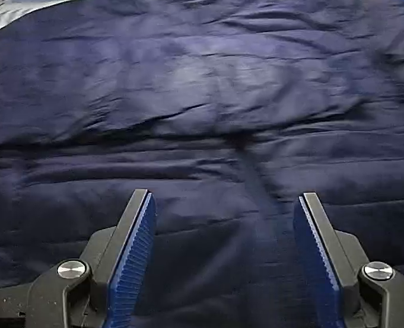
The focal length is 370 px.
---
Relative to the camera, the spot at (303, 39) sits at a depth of 499 mm.
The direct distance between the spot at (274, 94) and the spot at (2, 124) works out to 313 mm.
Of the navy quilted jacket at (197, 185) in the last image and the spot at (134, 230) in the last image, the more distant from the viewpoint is the navy quilted jacket at (197, 185) in the last image.
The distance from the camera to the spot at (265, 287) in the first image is 259 mm.
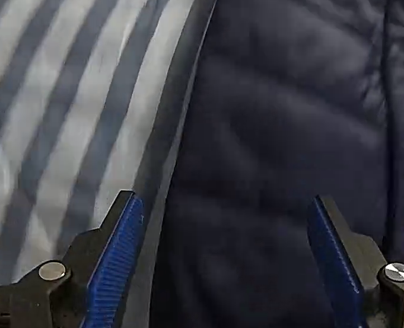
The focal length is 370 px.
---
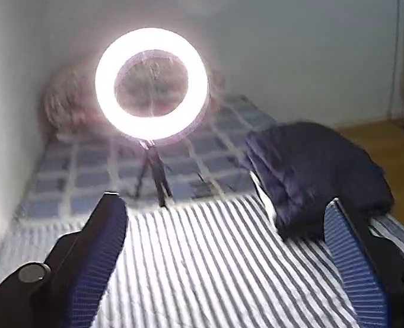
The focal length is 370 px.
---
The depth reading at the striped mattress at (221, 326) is 666 mm.
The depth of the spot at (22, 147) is 1195 mm.
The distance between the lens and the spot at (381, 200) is 790 mm.
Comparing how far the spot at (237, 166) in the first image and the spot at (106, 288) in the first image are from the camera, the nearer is the spot at (106, 288) in the first image.
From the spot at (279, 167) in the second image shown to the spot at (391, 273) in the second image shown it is 106 mm.
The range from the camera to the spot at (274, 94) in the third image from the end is 406 mm.
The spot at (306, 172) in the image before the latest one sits 178 mm from the camera.
